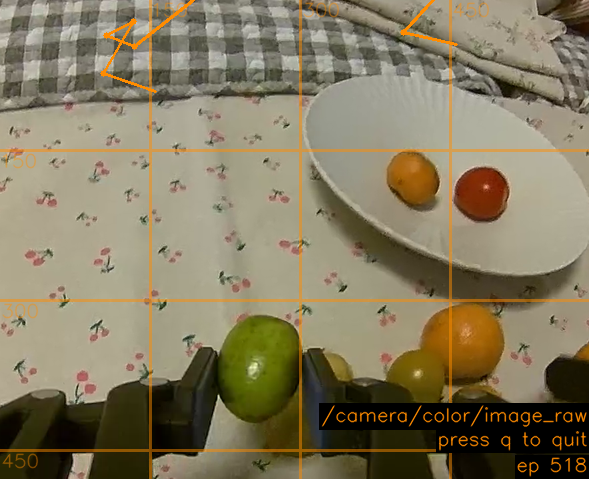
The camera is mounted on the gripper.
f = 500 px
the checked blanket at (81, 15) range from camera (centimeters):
36.9
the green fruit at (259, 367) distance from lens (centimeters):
13.6
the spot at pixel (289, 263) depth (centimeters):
28.6
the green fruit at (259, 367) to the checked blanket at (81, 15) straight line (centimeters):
37.0
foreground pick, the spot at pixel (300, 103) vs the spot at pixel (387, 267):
spot at pixel (387, 267)
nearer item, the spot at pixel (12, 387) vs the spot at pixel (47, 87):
spot at pixel (12, 387)
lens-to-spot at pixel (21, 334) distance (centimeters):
22.5
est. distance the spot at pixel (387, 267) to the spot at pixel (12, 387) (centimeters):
21.9
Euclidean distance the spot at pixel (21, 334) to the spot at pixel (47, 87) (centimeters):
22.1
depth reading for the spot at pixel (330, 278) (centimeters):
28.3
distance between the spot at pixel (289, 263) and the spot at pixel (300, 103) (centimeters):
17.3
